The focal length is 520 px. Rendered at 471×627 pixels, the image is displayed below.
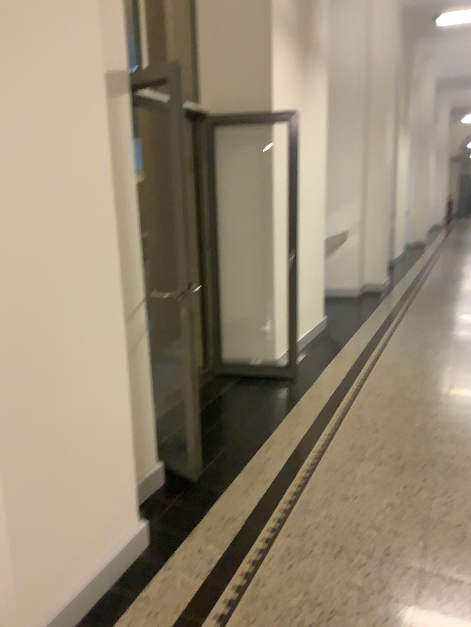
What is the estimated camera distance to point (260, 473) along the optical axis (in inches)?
116

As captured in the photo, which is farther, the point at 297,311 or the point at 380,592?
the point at 297,311

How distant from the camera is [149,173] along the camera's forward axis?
112 inches

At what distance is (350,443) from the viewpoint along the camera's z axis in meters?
3.31

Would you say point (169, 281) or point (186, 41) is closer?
point (169, 281)

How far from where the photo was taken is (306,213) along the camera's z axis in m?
4.54

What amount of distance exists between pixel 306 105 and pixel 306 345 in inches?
84.6

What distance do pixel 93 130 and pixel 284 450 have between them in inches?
85.0

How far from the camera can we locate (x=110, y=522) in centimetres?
211

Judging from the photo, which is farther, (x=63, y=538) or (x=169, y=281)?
(x=169, y=281)

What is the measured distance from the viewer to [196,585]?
81.1 inches

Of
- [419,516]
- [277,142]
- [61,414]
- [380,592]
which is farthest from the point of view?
[277,142]

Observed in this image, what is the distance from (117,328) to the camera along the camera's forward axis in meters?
2.06

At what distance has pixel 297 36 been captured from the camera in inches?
173

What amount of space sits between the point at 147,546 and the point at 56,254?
4.57 feet

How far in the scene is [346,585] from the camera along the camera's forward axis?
2.06 meters

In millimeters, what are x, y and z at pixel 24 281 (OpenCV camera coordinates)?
(-664, -79, 1646)

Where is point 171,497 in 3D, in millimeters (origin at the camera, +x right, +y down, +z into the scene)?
(-328, 999, 2725)

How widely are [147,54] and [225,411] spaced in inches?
108

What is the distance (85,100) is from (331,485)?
223 cm

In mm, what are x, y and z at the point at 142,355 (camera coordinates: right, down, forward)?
(-439, 232, 2480)

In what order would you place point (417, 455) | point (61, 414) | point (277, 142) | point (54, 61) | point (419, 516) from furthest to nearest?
point (277, 142) > point (417, 455) > point (419, 516) > point (61, 414) > point (54, 61)

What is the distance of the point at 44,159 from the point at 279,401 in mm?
2717
